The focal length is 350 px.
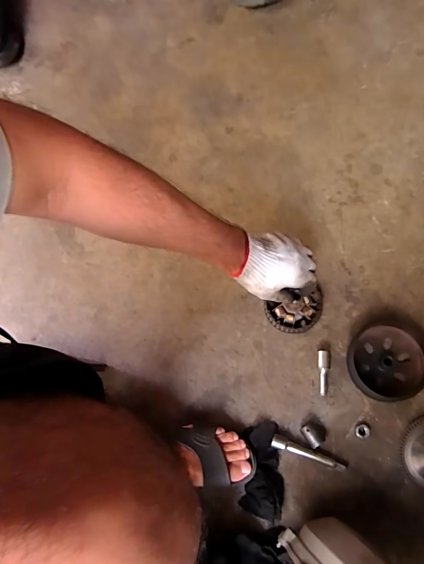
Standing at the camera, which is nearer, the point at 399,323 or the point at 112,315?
the point at 399,323

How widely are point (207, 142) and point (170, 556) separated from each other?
0.782 meters

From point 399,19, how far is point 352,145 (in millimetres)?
361

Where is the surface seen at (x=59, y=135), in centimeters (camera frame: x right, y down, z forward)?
(-11.0, -10.1, 32.9)

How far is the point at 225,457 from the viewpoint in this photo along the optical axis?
50.6cm

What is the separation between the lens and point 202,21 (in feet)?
3.148

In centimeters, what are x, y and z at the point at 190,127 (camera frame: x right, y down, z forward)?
(-2.8, -28.8, 83.8)

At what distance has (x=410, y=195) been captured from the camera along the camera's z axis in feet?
2.351

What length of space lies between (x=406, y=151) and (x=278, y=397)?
574mm

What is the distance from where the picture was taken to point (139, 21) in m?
0.982

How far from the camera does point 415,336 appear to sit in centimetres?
57.0

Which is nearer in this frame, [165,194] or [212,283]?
[165,194]

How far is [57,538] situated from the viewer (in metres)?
0.113

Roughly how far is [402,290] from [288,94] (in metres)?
0.474

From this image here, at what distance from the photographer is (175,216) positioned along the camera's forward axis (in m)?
0.414

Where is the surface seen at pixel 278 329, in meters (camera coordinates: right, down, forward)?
(0.121, 0.090, 0.605)

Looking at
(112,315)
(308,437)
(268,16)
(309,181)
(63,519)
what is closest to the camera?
(63,519)

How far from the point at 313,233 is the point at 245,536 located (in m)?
0.550

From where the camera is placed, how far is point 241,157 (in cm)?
79.1

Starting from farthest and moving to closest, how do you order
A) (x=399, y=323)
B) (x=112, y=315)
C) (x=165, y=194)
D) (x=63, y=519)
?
(x=112, y=315) > (x=399, y=323) > (x=165, y=194) > (x=63, y=519)

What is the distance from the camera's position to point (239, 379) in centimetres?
58.9

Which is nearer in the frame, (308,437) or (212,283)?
(308,437)

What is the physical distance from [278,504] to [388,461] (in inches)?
7.81
